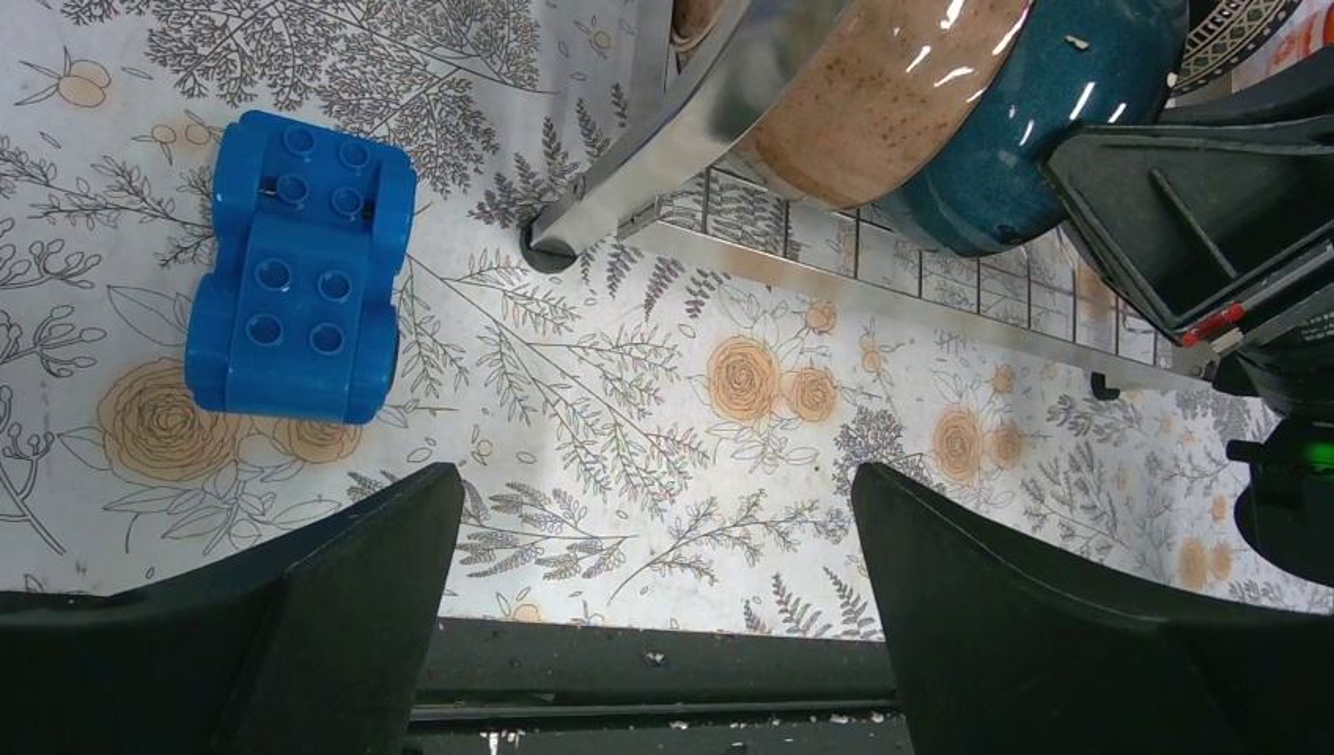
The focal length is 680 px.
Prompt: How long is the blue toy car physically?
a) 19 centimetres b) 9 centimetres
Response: b)

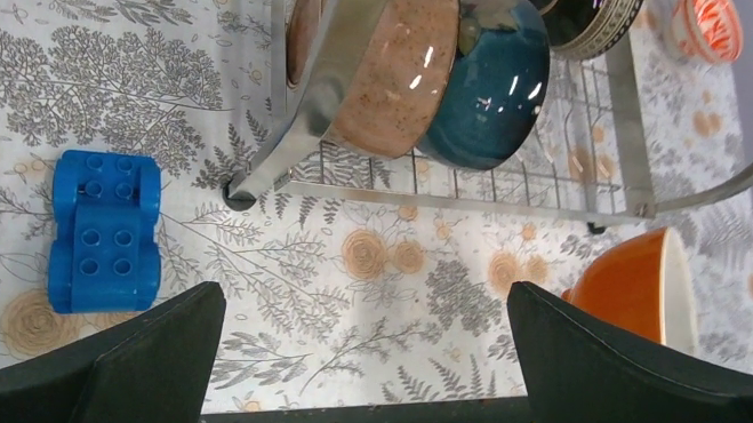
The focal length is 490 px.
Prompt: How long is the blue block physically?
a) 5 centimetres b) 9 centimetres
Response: b)

